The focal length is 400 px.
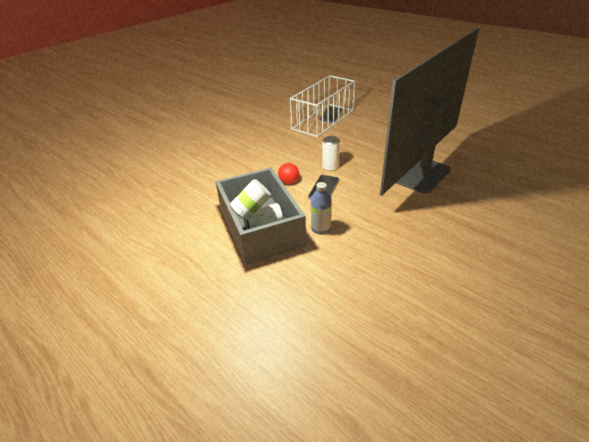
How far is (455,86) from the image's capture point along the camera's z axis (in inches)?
57.92

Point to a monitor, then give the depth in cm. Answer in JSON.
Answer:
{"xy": [424, 116], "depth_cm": 134.9}

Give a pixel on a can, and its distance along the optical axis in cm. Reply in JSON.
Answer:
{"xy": [330, 153], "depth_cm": 154.0}

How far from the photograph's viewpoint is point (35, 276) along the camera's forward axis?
1206 mm

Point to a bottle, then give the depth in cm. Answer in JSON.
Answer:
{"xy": [321, 210], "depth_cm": 123.9}

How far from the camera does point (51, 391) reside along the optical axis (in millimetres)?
921

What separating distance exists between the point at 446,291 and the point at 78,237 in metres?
1.16

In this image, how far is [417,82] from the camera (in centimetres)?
119.5

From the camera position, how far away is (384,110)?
200.7 cm

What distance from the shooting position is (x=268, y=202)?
4.741ft

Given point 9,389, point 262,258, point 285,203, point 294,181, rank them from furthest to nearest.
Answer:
point 294,181
point 285,203
point 262,258
point 9,389

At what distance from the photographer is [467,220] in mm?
1328

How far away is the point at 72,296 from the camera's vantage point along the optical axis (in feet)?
3.75

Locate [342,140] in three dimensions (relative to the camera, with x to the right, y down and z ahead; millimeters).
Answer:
(213, -355, 1782)

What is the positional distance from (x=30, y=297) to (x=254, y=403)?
2.397ft

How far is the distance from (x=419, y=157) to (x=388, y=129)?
0.34 m

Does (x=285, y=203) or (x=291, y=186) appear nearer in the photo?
(x=285, y=203)

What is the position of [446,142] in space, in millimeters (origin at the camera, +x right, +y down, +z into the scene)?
(653, -337, 1733)

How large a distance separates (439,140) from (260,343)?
105.9 centimetres
